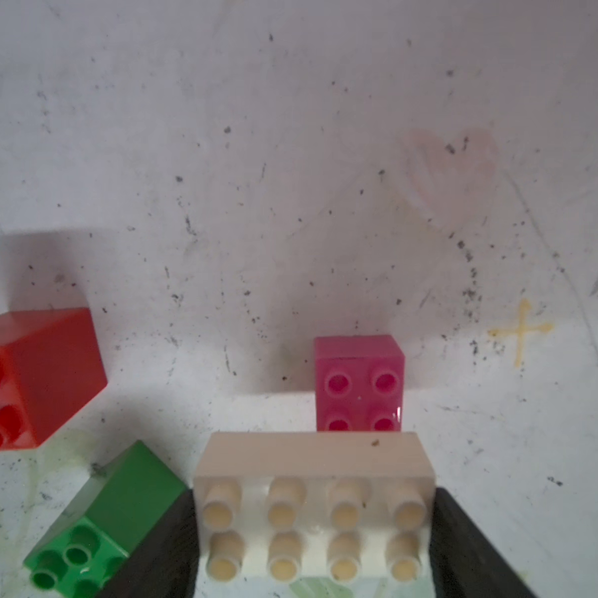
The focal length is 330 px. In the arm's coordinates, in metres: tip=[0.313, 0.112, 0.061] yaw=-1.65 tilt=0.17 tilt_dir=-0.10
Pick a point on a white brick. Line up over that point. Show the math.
White brick: pixel (314, 510)
Where the gripper would land: (317, 503)
Offset right in the picture: about 0.000 m
Offset up in the picture: about 0.006 m (measured in the arm's xy plane; from this camera angle, the point appears below the landing spot)
Picture right, in the arm's axes = (cos(yaw), sin(yaw)) = (cos(-1.65), sin(-1.65)) = (-0.079, -0.997)
Picture up, in the arm's axes = (-sin(yaw), cos(yaw)) = (0.997, -0.079)
Move = offset right * picture right + offset up * picture up = 0.000 * (-0.079, -0.997) + 0.006 * (0.997, -0.079) = (0.006, 0.000) m
Goal = tip + move = (0.313, 0.112) + (0.006, 0.000) = (0.319, 0.112) m
Length of the move = sqrt(0.006^2 + 0.000^2) = 0.006 m
Lined up before the move (within 0.02 m)? 0.006 < 0.02, so yes
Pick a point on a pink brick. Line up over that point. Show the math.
Pink brick: pixel (358, 379)
Where the gripper would land: (317, 503)
Offset right in the picture: about 0.014 m
Offset up in the picture: about 0.022 m
Picture right, in the arm's axes = (cos(yaw), sin(yaw)) = (cos(-1.65), sin(-1.65)) = (-0.079, -0.997)
Picture up, in the arm's axes = (-sin(yaw), cos(yaw)) = (0.997, -0.079)
Move = offset right * picture right + offset up * picture up = 0.014 * (-0.079, -0.997) + 0.022 * (0.997, -0.079) = (0.021, -0.016) m
Goal = tip + move = (0.313, 0.112) + (0.021, -0.016) = (0.334, 0.096) m
Length of the move = sqrt(0.021^2 + (-0.016)^2) = 0.026 m
Lined up before the move (within 0.02 m)? 0.026 >= 0.02, so no
